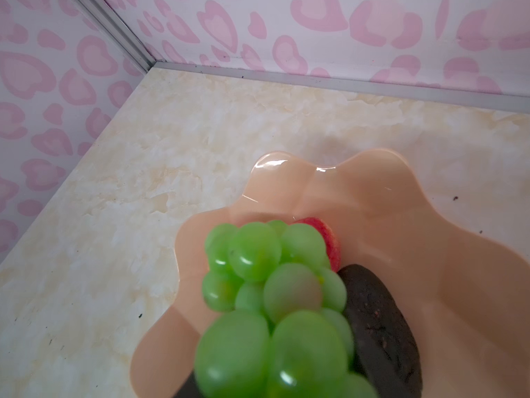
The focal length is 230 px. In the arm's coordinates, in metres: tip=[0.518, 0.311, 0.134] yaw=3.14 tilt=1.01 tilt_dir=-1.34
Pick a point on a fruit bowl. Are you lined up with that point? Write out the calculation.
Fruit bowl: pixel (466, 289)
Spot straight below the gripper: (338, 323)
Offset right in the image ≈ 0.087 m
Offset up in the image ≈ 0.016 m
Image right, in the arm's axes = (cos(yaw), sin(yaw)) = (cos(3.14), sin(3.14)) = (-1.000, 0.002)
Image up, in the arm's axes = (-sin(yaw), cos(yaw)) = (-0.002, -1.000)
Move = offset right · image right + offset up · image up = 0.087 · (-1.000, 0.002) + 0.016 · (-0.002, -1.000) = (-0.087, -0.016) m
Goal = tip + move = (0.518, 0.311) + (-0.087, -0.016) = (0.431, 0.295) m
Distance to move = √((-0.087)² + (-0.016)²) = 0.088 m
Lined up (within 0.02 m)? 0.088 ≥ 0.02, so no
